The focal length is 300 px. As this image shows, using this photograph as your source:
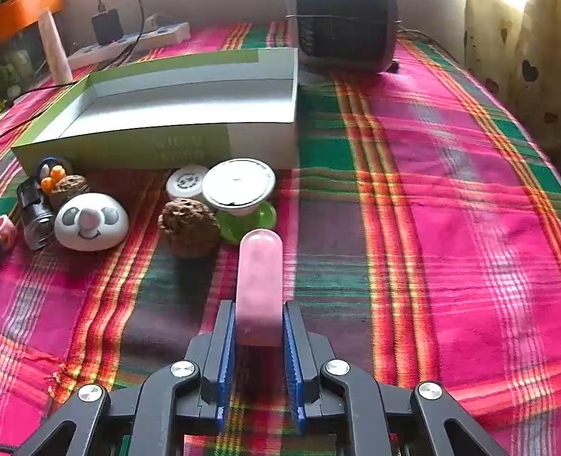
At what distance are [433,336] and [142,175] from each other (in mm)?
199

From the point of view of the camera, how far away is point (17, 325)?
4.68 inches

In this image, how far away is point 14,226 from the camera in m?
0.160

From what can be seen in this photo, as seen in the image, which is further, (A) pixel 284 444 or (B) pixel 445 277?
(B) pixel 445 277

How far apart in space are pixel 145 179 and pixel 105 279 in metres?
0.078

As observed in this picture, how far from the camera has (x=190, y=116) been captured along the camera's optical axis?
0.788 feet

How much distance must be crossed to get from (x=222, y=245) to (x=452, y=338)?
123mm

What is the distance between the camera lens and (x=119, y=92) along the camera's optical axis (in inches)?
11.37

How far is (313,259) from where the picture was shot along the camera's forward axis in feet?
0.486

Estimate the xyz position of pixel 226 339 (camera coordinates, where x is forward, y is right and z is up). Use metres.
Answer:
(0.092, -0.017, -0.036)

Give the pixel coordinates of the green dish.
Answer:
(253, 224)

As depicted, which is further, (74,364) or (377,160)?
(377,160)

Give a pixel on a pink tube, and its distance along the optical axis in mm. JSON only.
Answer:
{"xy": [260, 276], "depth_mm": 113}

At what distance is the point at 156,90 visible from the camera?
0.928 ft

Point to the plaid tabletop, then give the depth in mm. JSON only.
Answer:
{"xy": [430, 219], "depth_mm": 163}

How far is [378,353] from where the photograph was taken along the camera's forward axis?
11.6 cm

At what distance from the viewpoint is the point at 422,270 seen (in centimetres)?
14.1

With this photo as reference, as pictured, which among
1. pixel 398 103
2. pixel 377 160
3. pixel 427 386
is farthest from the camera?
pixel 398 103

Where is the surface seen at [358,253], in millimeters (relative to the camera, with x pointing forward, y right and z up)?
(149, 39, -13)

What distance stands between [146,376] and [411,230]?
0.151 metres
